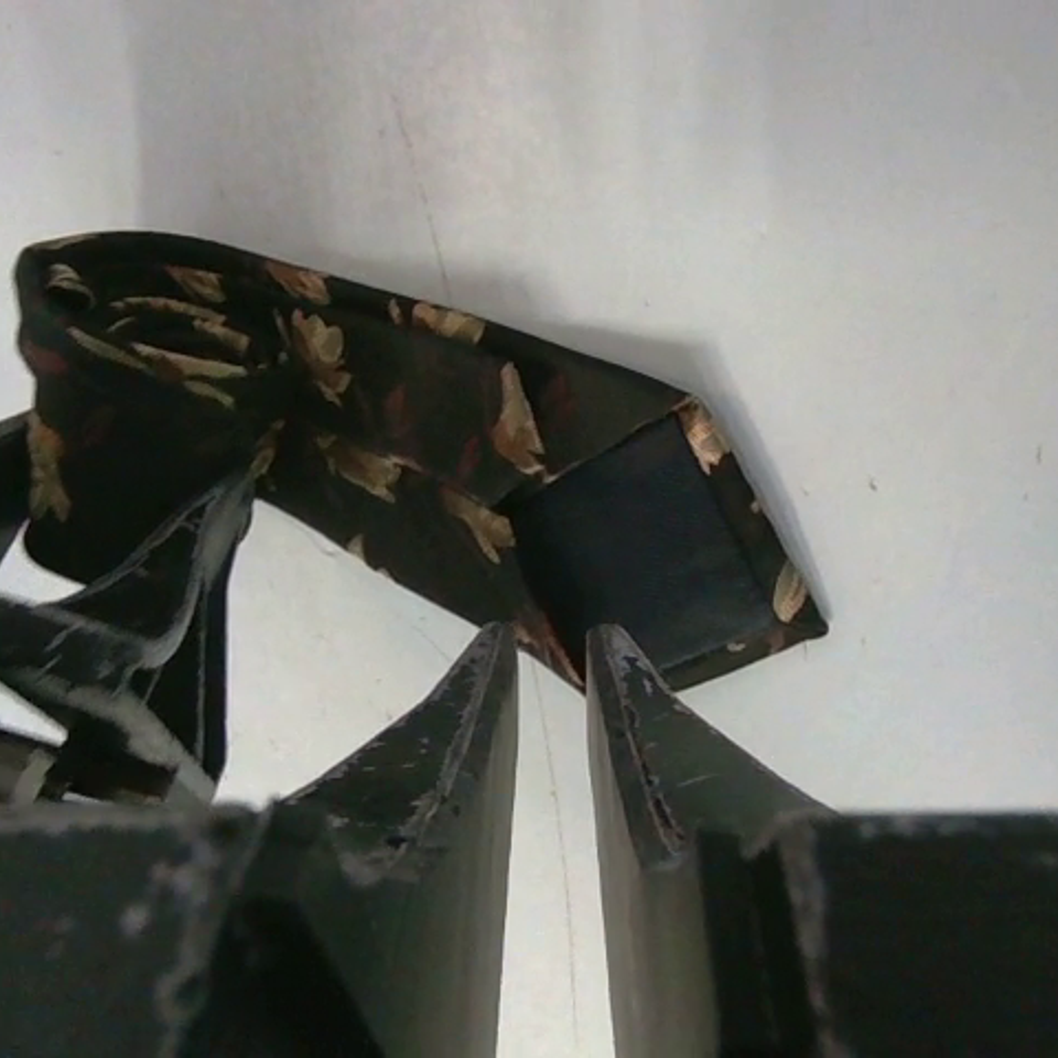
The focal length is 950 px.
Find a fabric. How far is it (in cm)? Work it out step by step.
Pixel: (437, 435)
Edges: (36, 388), (778, 543)
Apparent span = √((778 - 36)² + (543 - 388)²) = 758 px
Real span ≈ 16.4 cm
Depth = focal length · real span / apparent span = 950 · 16.4 / 758 = 20.6 cm
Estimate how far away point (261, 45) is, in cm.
24.0
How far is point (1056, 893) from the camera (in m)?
0.03
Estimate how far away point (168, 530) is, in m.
0.20
